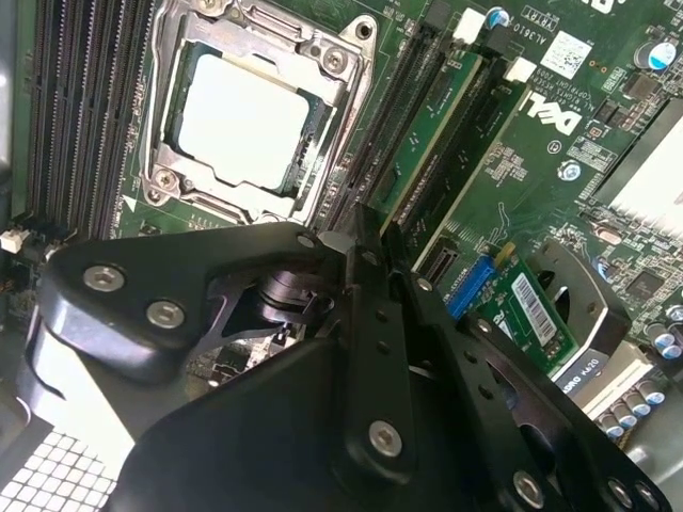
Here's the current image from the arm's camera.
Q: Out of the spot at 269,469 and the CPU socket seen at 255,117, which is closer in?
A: The spot at 269,469 is closest.
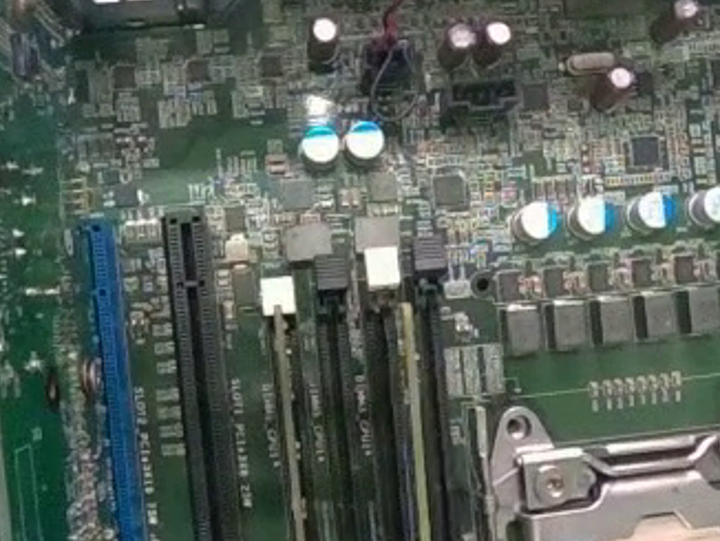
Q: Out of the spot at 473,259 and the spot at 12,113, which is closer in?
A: The spot at 12,113 is closest.
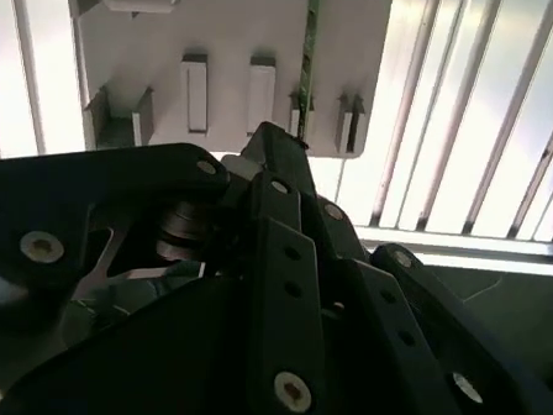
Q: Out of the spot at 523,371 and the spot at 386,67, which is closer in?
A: The spot at 523,371 is closest.
